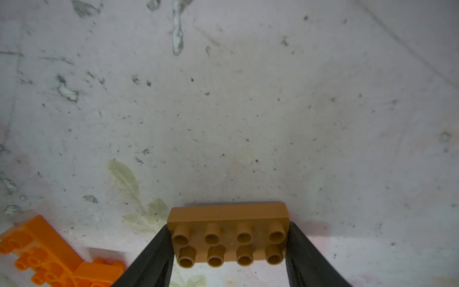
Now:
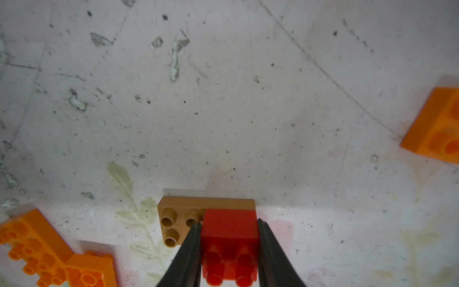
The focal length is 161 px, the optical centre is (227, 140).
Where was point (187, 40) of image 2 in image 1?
out of view
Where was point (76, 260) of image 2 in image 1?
[85, 270]
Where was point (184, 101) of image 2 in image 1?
[192, 79]
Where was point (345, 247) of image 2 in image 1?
[396, 251]
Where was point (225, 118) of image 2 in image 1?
[244, 97]
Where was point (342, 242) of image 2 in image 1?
[393, 244]
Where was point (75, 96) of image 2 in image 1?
[64, 84]
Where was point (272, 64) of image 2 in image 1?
[306, 18]
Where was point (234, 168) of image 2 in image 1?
[256, 160]
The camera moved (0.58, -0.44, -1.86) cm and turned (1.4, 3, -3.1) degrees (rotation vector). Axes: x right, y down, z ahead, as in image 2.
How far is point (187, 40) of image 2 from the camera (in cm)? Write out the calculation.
Match in image 1: out of view, so can't triangulate
Depth ≈ 8.2 cm
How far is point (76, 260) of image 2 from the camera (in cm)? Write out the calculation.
Match in image 1: (85, 270)
Lens distortion: small, but non-square pixels can throw off triangulation
Depth ≈ 12.6 cm
